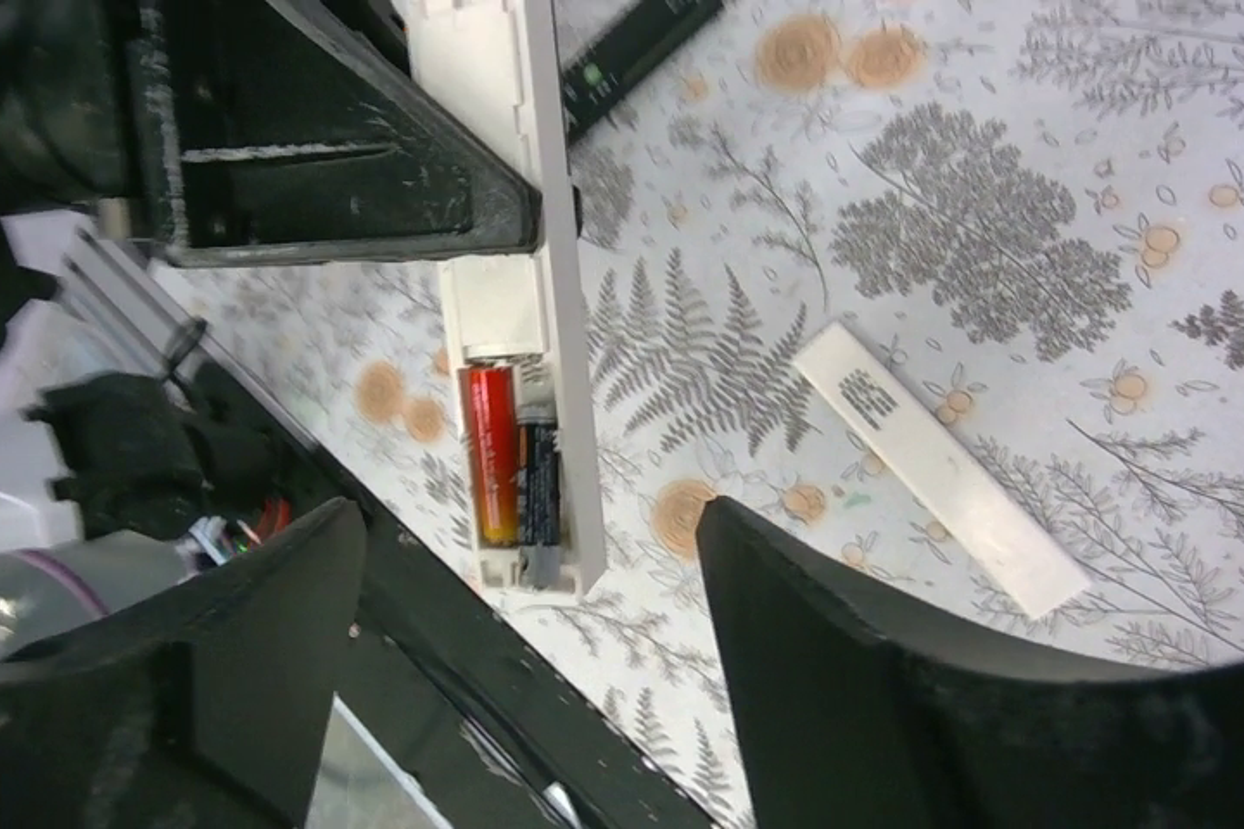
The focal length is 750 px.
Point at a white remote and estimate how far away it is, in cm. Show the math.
Position in the image: (1037, 574)
Edges: (812, 342), (1065, 602)
Size in the image = sqrt((1065 - 812)^2 + (602 - 342)^2) = 363 px
Physical size ≈ 15.0 cm
Depth = focal length * physical size / size in the image = 750 * 15.0 / 363 = 31.0 cm
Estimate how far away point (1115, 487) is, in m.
0.300
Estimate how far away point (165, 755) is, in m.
0.073
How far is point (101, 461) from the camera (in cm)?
38.8
